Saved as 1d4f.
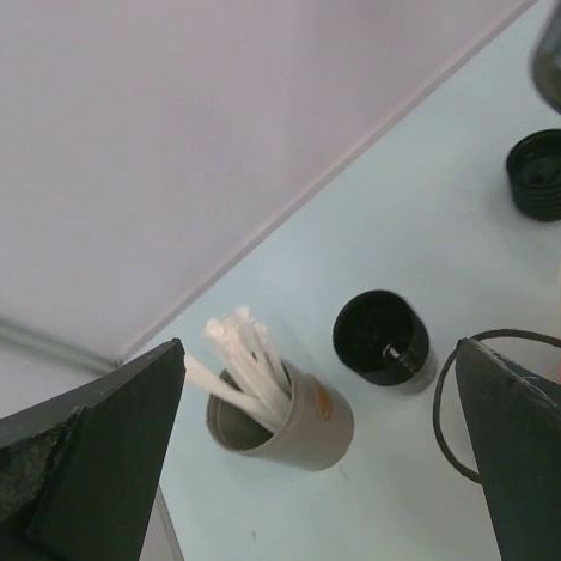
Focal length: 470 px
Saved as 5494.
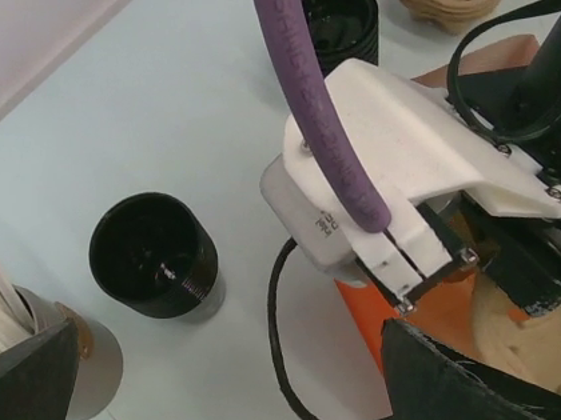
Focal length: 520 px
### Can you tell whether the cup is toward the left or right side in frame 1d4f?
right

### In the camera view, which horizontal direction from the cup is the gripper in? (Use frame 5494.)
right

